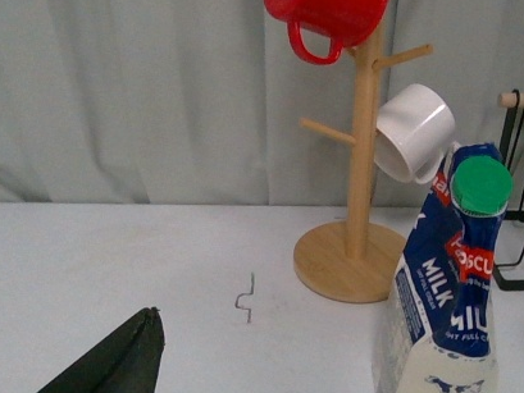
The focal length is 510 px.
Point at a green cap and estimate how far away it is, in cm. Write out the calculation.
Position in the image: (482, 182)
Opposite edges: (452, 184), (511, 184)
Size in the image = 511 − 452 = 59 px
Real size ≈ 3.0 cm
Distance from the camera = focal length × real size / size in the image = 510 × 3.0 / 59 = 25.9 cm
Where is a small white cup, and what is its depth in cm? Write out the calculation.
Position in the image: (415, 122)
Opposite edges: (389, 174), (434, 92)
Size in the image = √((434 − 389)² + (174 − 92)²) = 94 px
Real size ≈ 8.9 cm
Distance from the camera = focal length × real size / size in the image = 510 × 8.9 / 94 = 48.3 cm
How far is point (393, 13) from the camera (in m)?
0.474
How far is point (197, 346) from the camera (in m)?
0.435
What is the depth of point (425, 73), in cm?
50.8
